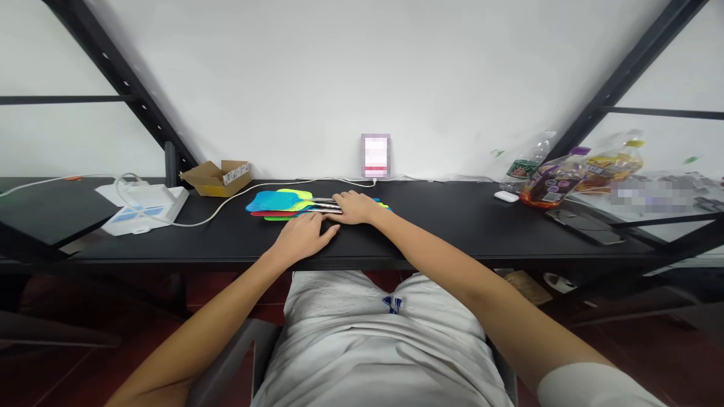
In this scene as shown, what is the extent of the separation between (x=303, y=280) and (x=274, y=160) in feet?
1.599

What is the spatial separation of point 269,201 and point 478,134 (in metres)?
0.648

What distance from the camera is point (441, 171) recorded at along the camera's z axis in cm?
66.0

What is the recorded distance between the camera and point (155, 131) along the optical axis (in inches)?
21.18

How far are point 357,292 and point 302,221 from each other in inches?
10.07

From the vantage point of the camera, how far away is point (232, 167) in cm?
63.5

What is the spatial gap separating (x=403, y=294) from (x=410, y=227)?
9.39 inches

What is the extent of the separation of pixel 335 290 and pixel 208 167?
574 millimetres

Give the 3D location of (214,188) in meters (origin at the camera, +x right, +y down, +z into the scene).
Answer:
(-0.391, -0.055, 0.526)

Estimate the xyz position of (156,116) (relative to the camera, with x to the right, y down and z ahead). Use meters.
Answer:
(-0.539, -0.302, 0.525)

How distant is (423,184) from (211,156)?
70.4 cm

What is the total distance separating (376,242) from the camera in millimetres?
408

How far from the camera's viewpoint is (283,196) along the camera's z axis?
48.6 cm

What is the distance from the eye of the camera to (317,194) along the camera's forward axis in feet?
2.113

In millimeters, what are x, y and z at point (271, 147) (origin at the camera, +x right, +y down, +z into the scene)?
(-287, -235, 616)

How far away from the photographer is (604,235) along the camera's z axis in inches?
15.91

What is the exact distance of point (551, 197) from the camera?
47.4cm

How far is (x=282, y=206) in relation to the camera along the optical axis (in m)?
0.448
